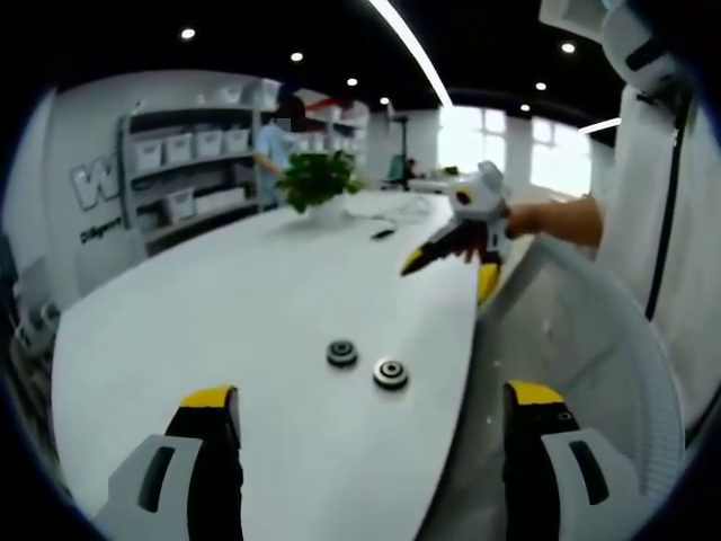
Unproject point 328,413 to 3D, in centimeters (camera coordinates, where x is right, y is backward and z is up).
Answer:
(-4.3, -23.7, -15.5)

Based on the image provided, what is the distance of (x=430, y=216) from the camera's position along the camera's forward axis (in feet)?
3.53

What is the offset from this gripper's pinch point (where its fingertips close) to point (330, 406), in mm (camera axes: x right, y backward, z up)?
(-45, -129, -92)

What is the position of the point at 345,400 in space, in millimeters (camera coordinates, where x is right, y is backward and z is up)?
(-25, -253, -146)

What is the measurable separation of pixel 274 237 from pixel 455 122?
510.5 cm

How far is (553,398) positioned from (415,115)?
580.8 cm

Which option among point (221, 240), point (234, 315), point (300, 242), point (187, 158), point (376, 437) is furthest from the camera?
point (187, 158)

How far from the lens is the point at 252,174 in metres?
2.69

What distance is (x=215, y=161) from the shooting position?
194.4 cm

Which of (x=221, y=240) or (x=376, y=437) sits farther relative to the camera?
(x=221, y=240)

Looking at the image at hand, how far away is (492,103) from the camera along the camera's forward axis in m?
3.58

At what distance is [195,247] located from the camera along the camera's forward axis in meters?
0.79

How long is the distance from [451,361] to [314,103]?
14.508ft

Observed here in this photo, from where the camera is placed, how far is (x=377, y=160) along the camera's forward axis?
16.465 ft

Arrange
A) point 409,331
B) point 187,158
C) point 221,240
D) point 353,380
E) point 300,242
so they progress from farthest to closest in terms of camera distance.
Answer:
point 187,158, point 221,240, point 300,242, point 409,331, point 353,380

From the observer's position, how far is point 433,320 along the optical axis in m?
0.39

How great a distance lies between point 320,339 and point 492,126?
5.47 m

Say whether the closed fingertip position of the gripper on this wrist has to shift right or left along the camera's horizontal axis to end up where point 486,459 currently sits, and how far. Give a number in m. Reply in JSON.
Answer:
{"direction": "right", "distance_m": 0.113}

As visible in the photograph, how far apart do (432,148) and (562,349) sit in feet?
17.73

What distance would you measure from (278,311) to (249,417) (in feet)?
0.72

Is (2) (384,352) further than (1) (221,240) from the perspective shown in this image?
No

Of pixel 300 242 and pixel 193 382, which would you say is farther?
pixel 300 242

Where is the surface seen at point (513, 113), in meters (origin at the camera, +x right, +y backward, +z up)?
(3.093, -3.463, 3.431)

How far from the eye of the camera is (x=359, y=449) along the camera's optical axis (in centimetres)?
19.6

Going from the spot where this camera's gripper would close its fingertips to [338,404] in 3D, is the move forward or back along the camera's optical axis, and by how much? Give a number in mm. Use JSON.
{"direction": "forward", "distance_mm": 133}

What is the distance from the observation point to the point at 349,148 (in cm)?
396.0

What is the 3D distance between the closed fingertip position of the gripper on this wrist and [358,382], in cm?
17.9
